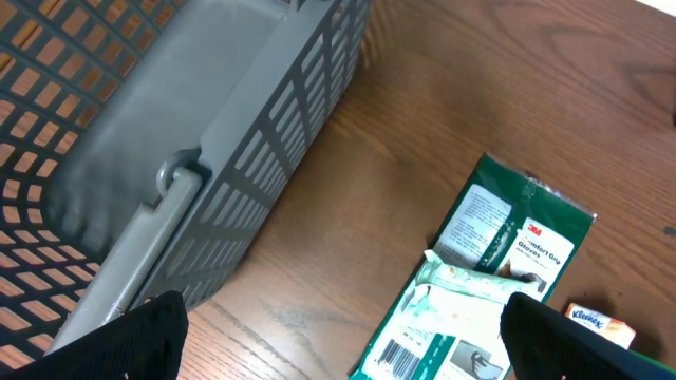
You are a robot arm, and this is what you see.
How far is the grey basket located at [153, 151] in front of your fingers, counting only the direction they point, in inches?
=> 12.1 inches.
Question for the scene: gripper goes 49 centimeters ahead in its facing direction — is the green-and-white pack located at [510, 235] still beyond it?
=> No.
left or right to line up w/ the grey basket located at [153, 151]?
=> Left.
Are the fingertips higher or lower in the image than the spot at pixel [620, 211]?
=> Lower.
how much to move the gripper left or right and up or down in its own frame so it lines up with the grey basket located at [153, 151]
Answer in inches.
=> Left 8.6 inches, down 2.5 inches.
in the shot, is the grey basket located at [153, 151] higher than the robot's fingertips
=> Yes.
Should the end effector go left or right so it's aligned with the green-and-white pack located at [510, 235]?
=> Right.
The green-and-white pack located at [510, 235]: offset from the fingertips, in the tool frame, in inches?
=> Right 7.4 inches, down 5.5 inches, forward 9.8 inches.
